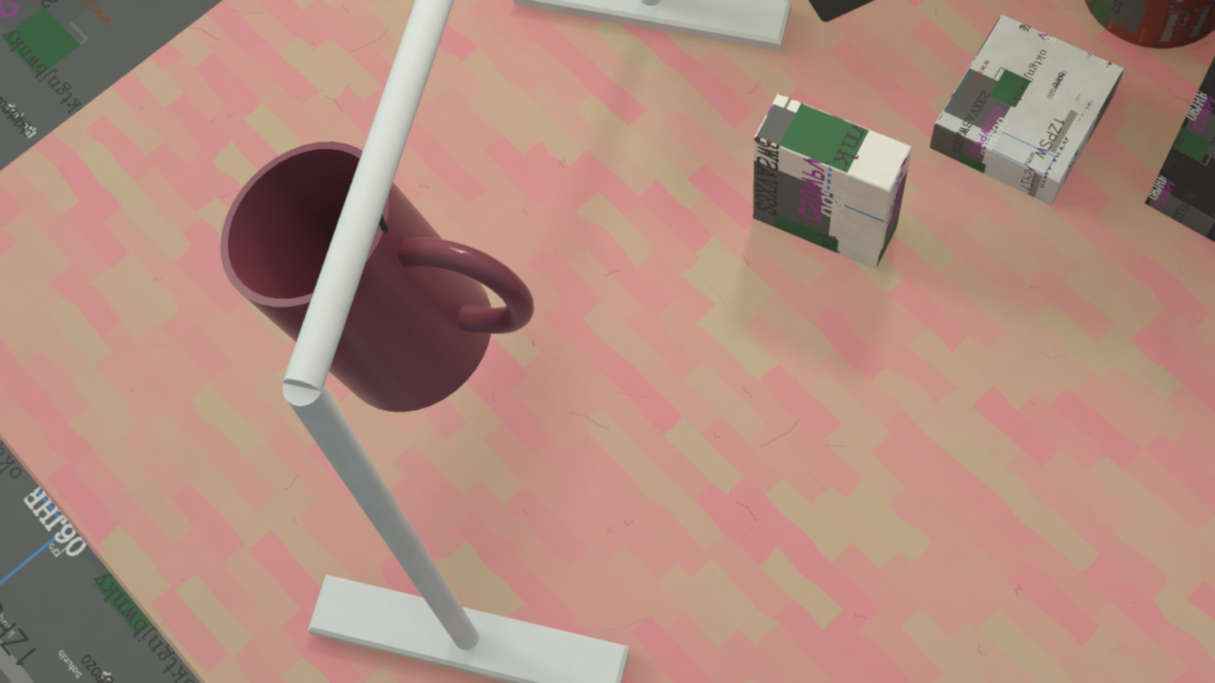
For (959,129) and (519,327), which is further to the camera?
(959,129)

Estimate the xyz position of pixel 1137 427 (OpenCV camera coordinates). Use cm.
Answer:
(27.4, 4.4, 87.9)

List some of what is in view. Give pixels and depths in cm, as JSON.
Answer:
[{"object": "mug", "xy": [400, 291], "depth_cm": 59.7}]

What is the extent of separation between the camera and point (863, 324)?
0.912 m

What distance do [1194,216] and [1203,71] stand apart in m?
0.101

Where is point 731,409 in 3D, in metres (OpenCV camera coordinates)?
(0.065, 0.036, 0.898)

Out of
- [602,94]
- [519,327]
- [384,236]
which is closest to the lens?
[384,236]

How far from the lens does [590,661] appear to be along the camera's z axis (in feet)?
2.755

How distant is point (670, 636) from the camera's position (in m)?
0.854

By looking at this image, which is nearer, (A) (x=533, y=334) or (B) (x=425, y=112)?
(A) (x=533, y=334)

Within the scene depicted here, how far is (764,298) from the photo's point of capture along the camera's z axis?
922 mm

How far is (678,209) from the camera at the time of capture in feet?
3.105

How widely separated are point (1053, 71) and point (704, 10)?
0.653ft

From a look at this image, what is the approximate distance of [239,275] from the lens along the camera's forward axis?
59.8 centimetres

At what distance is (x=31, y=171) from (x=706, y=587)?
1.513ft

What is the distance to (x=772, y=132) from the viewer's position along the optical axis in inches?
33.73

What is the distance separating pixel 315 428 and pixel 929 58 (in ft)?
1.780

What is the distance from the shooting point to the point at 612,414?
0.902 metres
